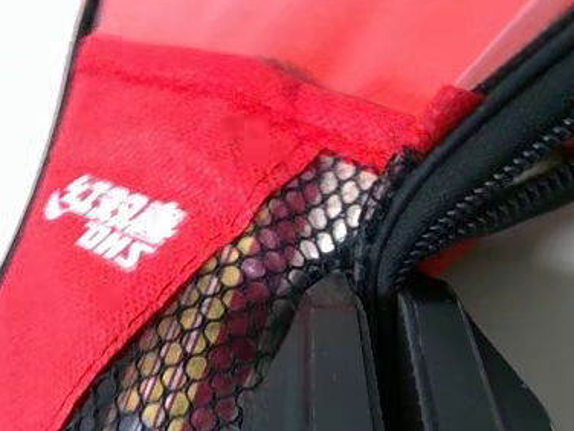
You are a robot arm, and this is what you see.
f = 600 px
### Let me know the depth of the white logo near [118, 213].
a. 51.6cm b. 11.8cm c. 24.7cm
b

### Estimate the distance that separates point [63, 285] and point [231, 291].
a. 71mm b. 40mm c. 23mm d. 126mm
b

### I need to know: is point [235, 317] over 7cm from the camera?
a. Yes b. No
a

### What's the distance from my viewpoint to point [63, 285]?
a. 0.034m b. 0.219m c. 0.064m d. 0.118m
d

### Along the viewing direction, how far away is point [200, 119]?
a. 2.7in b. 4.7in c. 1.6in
b

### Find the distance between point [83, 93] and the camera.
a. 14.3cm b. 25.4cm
a

